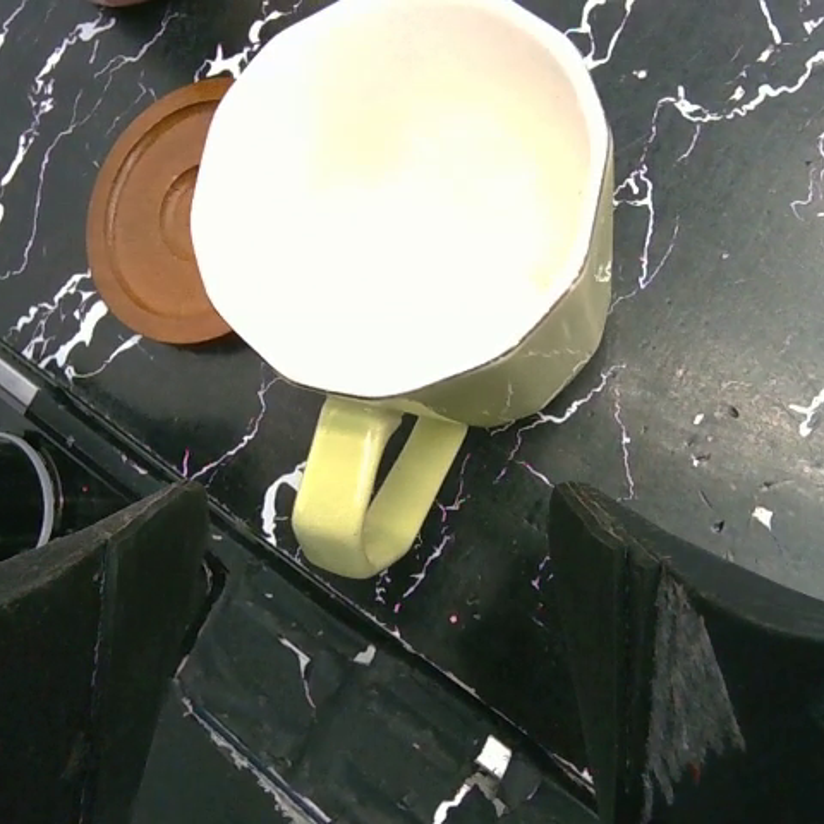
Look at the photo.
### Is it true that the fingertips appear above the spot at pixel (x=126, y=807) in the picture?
Yes.

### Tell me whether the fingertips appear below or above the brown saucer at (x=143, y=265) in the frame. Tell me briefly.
The fingertips appear below the brown saucer at (x=143, y=265) in the frame.

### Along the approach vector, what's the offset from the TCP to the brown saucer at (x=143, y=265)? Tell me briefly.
Still 14.1 centimetres.

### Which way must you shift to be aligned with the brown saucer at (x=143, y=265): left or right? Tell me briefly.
Hmm, left.

